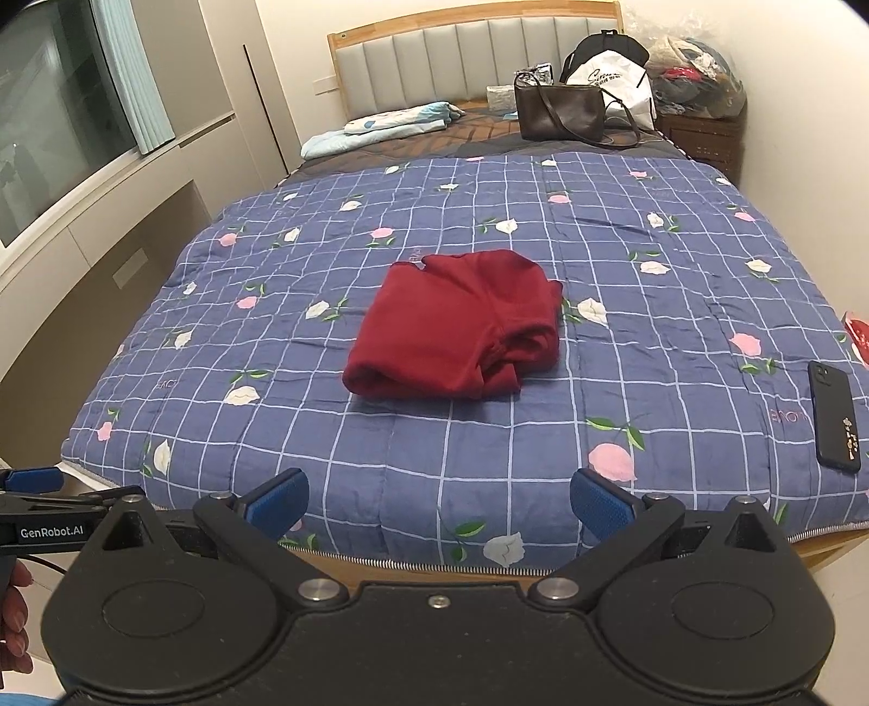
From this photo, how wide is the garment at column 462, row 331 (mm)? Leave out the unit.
253

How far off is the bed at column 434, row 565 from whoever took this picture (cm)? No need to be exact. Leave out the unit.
41

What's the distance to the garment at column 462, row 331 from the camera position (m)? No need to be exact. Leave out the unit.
0.49

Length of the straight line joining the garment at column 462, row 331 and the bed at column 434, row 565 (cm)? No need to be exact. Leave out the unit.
28

